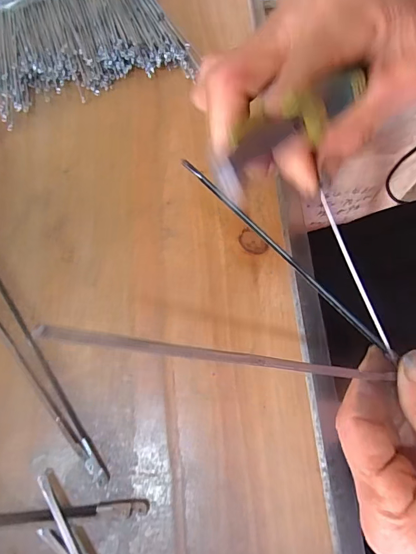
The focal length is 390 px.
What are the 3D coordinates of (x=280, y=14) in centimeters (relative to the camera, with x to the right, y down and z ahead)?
(3.1, -11.4, 16.1)

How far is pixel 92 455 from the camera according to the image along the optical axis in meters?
0.235

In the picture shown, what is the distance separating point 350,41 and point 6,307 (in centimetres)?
24.3

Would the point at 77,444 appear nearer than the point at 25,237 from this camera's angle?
Yes

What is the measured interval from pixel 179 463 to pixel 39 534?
83mm

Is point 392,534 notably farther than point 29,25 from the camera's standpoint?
No

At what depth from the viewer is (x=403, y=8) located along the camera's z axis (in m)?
0.149

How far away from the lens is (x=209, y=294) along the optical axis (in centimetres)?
26.1

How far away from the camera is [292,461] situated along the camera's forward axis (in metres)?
0.239

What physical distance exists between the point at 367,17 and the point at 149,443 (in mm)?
239

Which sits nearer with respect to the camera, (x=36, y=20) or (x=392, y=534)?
(x=392, y=534)

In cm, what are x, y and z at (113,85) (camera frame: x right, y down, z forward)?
(-7.6, -15.3, 29.6)

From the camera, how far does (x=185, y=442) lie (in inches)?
9.45

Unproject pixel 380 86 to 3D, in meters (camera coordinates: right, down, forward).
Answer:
(0.072, -0.081, 0.159)

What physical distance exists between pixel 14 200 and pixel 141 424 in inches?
6.89

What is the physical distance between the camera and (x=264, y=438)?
0.240m

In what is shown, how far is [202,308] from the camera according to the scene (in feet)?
0.851

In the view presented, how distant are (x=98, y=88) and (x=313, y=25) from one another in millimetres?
200

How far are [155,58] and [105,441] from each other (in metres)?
0.272

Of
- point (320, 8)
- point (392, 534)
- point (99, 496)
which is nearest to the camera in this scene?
point (320, 8)

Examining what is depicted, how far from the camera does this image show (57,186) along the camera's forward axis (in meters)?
0.274

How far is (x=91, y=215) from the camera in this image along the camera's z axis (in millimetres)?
268

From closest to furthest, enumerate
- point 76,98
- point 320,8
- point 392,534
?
point 320,8, point 392,534, point 76,98
